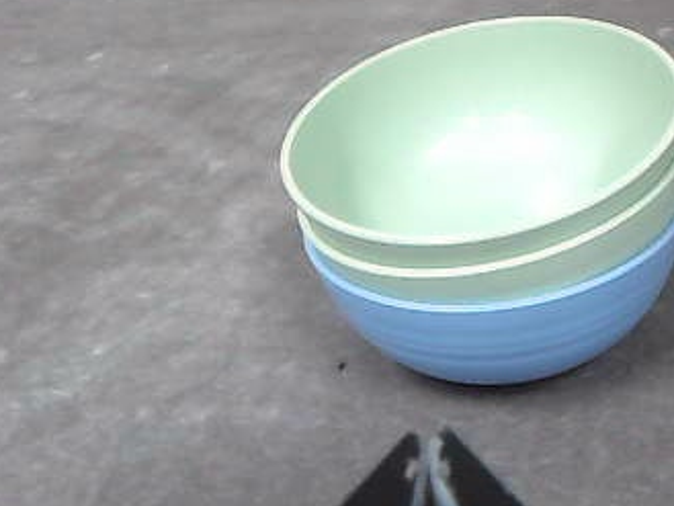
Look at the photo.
whether the top green bowl seen at column 476, row 138 is farther from the viewer than point column 498, row 425 Yes.
In the actual world, point column 519, row 144 is how far from the top green bowl seen at column 476, row 138? Answer in a sentence. Measured in 3D, the distance from point column 519, row 144 to the top green bowl seen at column 476, row 138 is 0.8 inches.
Quick one: point column 519, row 144 nearer the lens than point column 64, row 183? Yes.
Give me the depth of point column 498, row 318. Answer in a sentence. The distance between the lens and point column 498, row 318 is 10.7 inches.
camera to point column 339, row 89 distance pls
Answer in a sentence. Point column 339, row 89 appears at a camera distance of 13.7 inches.
does point column 666, row 492 sit further than 5 inches away from the lens Yes.
